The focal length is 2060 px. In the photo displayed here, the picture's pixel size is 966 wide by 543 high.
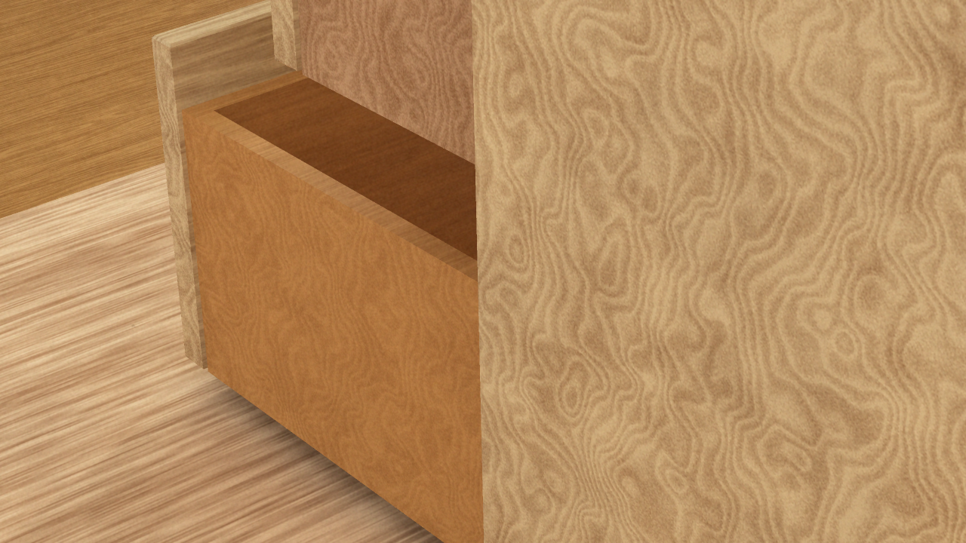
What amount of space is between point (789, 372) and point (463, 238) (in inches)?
13.74

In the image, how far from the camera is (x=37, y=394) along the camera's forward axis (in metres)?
0.780

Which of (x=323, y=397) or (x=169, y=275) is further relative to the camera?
(x=169, y=275)

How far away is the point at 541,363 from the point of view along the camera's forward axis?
56.2 centimetres

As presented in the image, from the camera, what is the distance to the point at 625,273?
1.705ft

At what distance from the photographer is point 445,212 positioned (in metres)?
0.809

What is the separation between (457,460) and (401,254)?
0.069 meters

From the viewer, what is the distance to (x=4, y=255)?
2.870 feet

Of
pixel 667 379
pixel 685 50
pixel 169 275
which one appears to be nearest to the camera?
pixel 685 50

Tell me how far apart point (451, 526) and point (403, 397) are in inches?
1.77

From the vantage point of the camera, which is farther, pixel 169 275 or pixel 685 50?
pixel 169 275

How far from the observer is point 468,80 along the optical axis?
1.898ft

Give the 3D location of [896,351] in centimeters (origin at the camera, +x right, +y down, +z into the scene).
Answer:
(9.1, 1.8, 45.4)

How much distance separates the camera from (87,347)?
0.809 meters

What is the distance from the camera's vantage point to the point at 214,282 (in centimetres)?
74.1

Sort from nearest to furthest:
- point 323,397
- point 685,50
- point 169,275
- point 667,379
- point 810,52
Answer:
point 810,52, point 685,50, point 667,379, point 323,397, point 169,275

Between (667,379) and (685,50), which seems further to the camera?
(667,379)

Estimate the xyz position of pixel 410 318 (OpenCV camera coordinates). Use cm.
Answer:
(-2.3, 1.5, 64.5)

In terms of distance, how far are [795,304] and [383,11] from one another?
181mm

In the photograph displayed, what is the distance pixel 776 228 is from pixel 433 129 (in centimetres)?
15.6

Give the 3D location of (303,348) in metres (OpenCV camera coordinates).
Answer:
(-0.061, 0.026, 0.706)

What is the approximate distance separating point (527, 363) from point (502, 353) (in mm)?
11

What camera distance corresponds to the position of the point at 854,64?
43.4 cm
